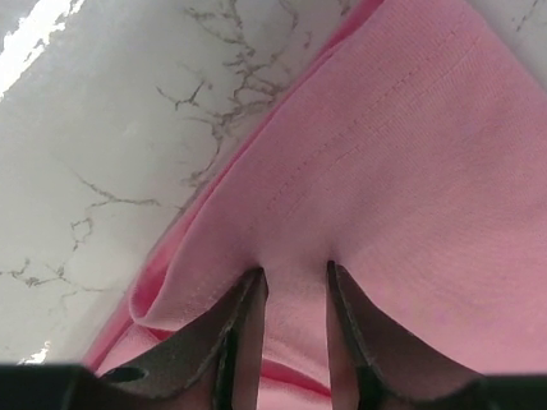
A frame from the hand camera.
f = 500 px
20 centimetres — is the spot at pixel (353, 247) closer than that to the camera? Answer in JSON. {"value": true}
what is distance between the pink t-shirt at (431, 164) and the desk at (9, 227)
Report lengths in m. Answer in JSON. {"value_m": 0.113}
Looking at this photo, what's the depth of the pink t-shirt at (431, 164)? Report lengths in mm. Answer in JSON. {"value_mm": 132}
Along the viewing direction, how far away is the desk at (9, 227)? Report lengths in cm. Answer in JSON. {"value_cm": 13.4}
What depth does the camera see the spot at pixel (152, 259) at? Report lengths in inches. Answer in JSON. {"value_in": 5.6}
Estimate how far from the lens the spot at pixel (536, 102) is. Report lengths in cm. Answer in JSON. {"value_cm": 12.6}
